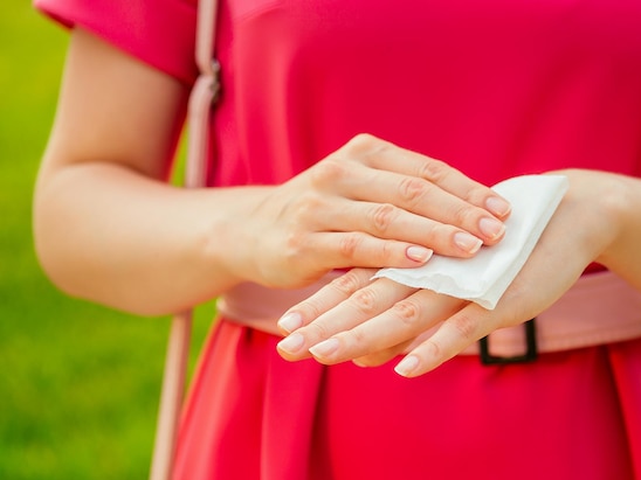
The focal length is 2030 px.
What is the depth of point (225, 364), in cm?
131.5
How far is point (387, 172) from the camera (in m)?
1.160
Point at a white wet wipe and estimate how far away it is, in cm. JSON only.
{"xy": [497, 257], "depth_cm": 111.6}
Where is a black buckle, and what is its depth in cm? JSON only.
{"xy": [517, 357], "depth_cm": 124.0}
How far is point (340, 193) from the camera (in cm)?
116.7
